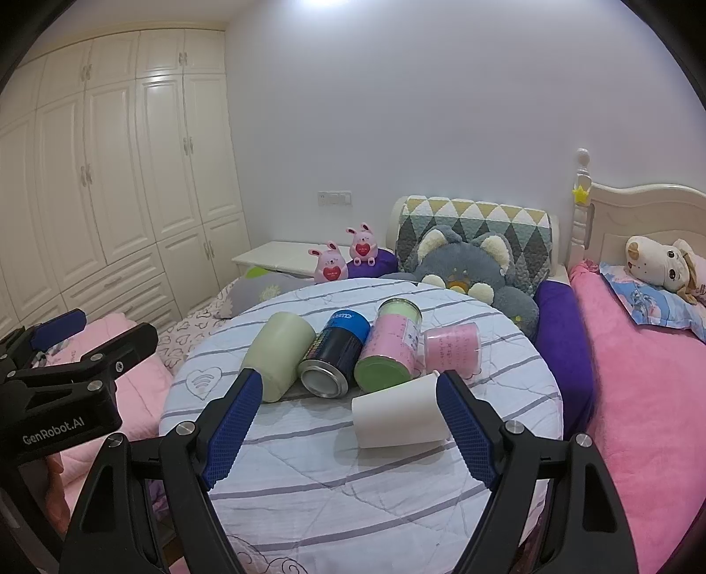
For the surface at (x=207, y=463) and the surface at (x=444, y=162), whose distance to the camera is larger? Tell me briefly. That would be the surface at (x=444, y=162).
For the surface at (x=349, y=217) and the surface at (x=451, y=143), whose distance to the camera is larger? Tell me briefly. That would be the surface at (x=349, y=217).
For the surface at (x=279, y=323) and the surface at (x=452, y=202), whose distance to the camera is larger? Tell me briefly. That would be the surface at (x=452, y=202).
